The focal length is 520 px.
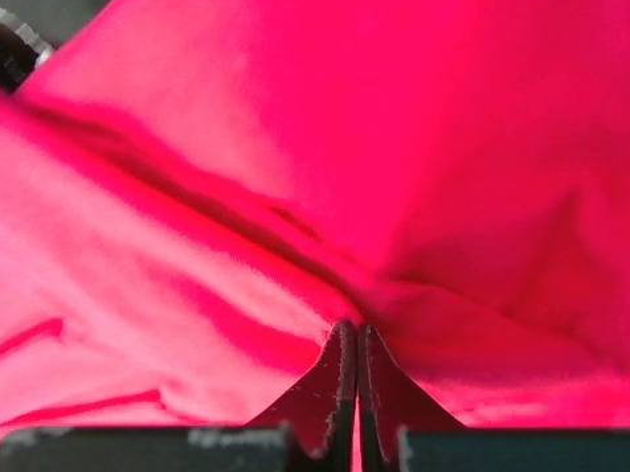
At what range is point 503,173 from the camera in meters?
0.122

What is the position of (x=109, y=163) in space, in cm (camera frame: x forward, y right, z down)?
(15.4, -5.8, -2.0)

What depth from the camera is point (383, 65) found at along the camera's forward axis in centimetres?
11.9

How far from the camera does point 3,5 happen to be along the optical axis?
0.516 ft

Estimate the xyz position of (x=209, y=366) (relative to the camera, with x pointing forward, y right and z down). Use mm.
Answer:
(174, -35, 44)

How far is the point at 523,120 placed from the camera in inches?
4.54

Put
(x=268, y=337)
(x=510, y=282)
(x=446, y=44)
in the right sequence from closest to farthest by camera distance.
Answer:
(x=446, y=44) → (x=510, y=282) → (x=268, y=337)

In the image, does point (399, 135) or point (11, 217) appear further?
point (11, 217)

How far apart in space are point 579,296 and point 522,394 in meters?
0.034

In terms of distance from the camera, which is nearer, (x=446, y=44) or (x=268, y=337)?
(x=446, y=44)

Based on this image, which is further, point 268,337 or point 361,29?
point 268,337

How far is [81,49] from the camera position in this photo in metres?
0.143

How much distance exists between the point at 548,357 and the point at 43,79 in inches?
6.24

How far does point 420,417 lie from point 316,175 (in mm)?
75

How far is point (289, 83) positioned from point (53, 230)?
91mm

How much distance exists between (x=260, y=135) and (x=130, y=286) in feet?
0.224

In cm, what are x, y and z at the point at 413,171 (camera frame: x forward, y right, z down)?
(12.8, 2.5, -1.6)

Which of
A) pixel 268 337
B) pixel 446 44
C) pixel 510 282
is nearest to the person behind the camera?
pixel 446 44

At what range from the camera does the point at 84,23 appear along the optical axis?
0.498 feet

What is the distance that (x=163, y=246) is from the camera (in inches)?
6.16

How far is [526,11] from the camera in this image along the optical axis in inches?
4.12

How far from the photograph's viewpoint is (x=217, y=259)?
0.152m

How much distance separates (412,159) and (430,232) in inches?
0.80
